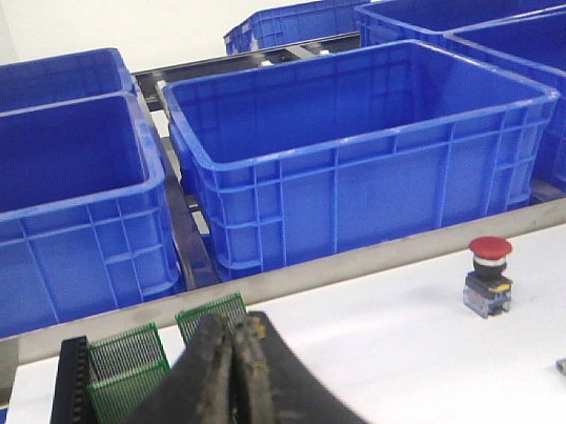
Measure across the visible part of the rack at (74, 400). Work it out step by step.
Real size: about 2.8 cm
Opposite edges: (52, 400), (92, 406)
Apparent size = sqrt((92 - 52)^2 + (406 - 400)^2) = 40 px
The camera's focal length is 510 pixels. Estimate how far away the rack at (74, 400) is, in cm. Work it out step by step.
Distance from the camera = focal length * real size / apparent size = 510 * 2.8 / 40 = 35.7 cm
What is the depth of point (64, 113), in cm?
75.5
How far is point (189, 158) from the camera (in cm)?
63.4
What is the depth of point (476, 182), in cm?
63.0
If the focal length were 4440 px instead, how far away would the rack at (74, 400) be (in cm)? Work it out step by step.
Distance from the camera = focal length * real size / apparent size = 4440 * 2.8 / 40 = 310.8 cm
